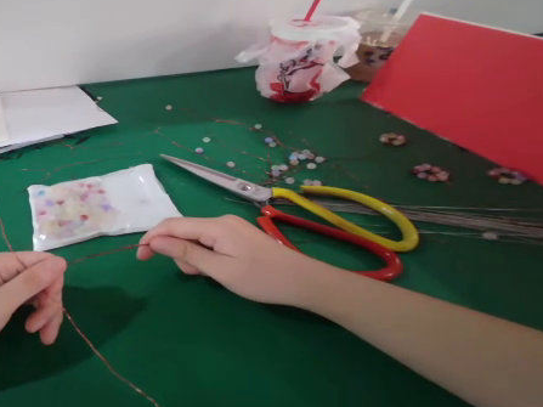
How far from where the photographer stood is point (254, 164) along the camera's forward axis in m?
0.45

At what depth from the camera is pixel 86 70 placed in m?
0.50

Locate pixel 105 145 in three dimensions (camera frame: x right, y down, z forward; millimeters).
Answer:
(-185, -81, 430)

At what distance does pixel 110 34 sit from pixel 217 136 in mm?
268

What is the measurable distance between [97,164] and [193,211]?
0.13m

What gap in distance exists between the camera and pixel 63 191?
0.36 m

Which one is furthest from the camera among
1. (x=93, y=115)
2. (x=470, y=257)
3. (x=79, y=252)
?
(x=93, y=115)

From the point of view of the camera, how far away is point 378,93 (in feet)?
1.93

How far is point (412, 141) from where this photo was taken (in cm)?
53.9

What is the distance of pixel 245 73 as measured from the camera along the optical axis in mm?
628

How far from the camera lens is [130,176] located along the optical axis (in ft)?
1.29

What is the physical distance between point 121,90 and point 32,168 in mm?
243

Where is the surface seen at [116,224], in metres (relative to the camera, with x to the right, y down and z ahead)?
(-0.132, 0.033, 0.347)

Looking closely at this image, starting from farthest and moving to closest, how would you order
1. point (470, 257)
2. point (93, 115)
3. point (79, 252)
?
point (93, 115), point (470, 257), point (79, 252)

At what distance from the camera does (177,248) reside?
292mm

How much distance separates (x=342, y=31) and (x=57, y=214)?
1.423ft

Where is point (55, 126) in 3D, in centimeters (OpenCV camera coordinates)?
(-25.8, -11.7, 42.8)

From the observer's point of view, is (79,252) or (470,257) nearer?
(79,252)

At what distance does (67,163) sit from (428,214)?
1.136ft

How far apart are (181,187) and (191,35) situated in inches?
13.01

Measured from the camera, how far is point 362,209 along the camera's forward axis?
0.42 m

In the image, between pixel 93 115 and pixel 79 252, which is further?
pixel 93 115
